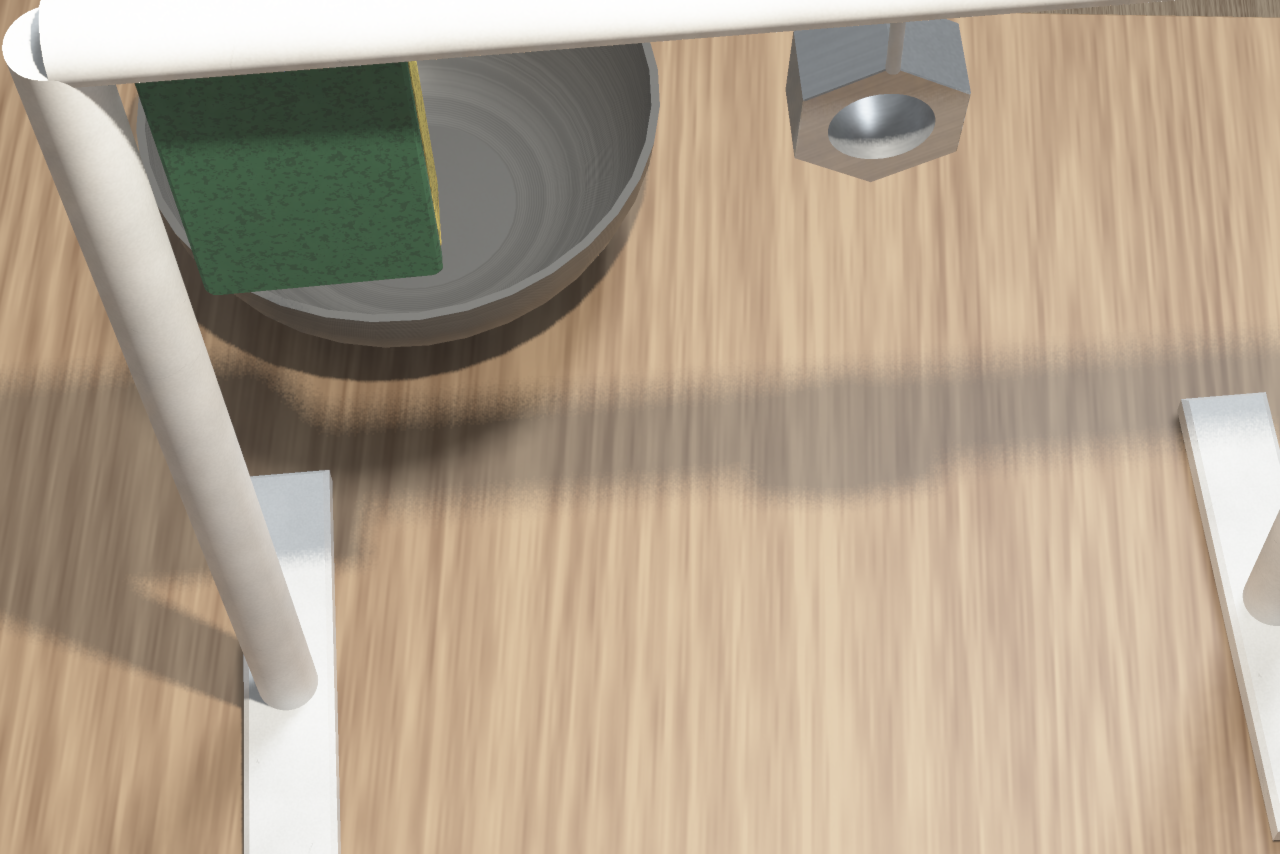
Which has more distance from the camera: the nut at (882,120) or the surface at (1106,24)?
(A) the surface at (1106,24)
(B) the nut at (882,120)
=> A
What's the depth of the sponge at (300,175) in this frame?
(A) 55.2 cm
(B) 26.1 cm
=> A
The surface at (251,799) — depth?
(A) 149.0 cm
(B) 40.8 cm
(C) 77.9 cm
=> C
